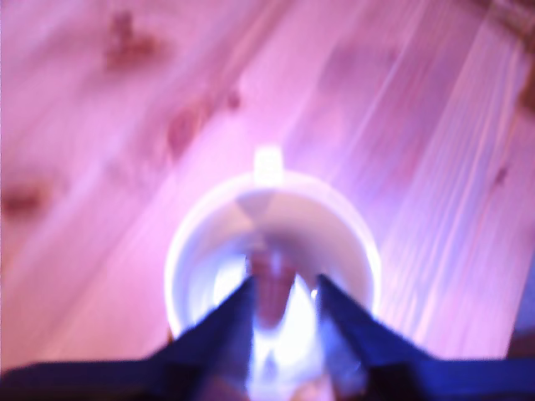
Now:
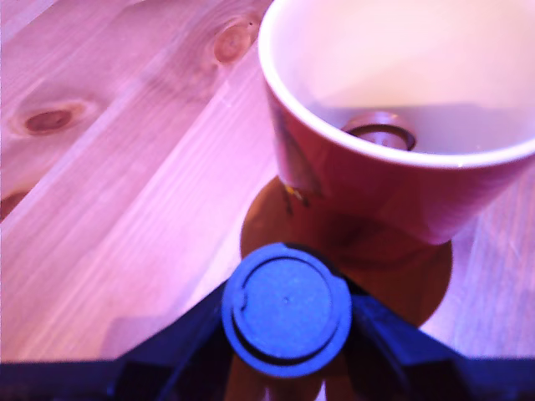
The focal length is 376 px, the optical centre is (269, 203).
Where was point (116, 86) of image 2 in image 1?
[78, 165]
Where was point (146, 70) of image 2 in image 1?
[105, 150]
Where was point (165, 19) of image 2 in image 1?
[126, 92]
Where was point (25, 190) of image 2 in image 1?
out of view
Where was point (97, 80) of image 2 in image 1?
[61, 157]
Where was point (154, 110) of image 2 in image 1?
[110, 194]
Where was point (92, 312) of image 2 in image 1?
out of view
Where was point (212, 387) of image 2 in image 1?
on the gripper
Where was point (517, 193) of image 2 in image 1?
hidden
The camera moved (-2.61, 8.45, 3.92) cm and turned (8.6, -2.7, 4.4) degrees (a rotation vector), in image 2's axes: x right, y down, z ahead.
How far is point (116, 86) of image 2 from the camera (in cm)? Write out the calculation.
Same point in image 1: (78, 165)
Lens distortion: small
With the camera's turn undone = (78, 165) rotated by (-8.6, 2.7, -4.4) degrees = (100, 236)
Disparity in y = 236 - 86 = 150 px
Pixels from centre = 236 - 203 = 33 px
Depth = (focal length * move down - pixels from centre * move ahead) / disparity = (376 * 8.45 - 33 * 3.92) / 150 = (3177.2 - 129.36) / 150 = 3047.84 / 150 = 20.3 cm
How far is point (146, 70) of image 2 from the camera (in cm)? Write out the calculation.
Same point in image 1: (105, 150)
Lens distortion: small
With the camera's turn undone = (105, 150) rotated by (-8.6, 2.7, -4.4) degrees = (125, 219)
Disparity in y = 219 - 70 = 149 px
Pixels from centre = 219 - 203 = 16 px
Depth = (focal length * move down - pixels from centre * move ahead) / disparity = (376 * 8.45 - 16 * 3.92) / 149 = (3177.2 - 62.72) / 149 = 3114.48 / 149 = 20.9 cm
